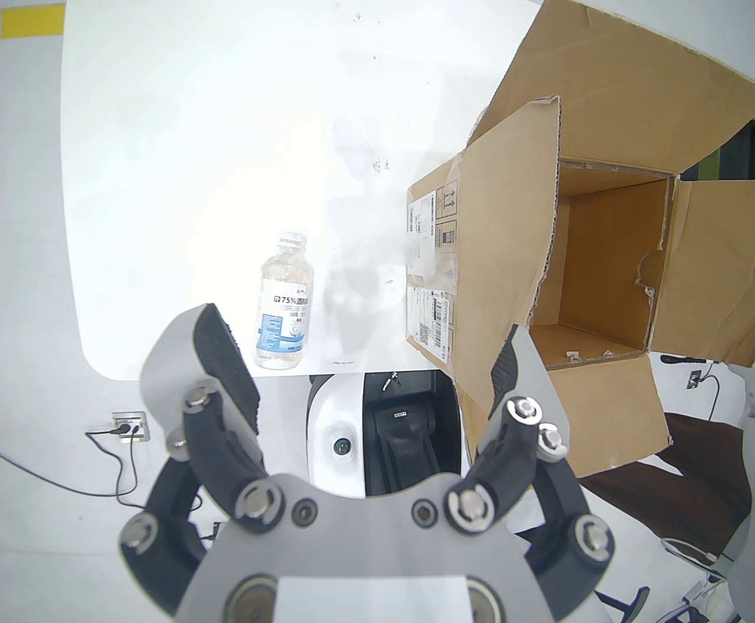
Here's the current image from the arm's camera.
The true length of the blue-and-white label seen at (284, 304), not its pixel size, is 9.0 centimetres.
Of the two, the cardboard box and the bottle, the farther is the cardboard box.
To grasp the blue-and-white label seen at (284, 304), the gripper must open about 5.8 centimetres.
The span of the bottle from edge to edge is 6.3 centimetres.
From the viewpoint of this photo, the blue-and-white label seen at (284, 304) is 35.3 centimetres away.
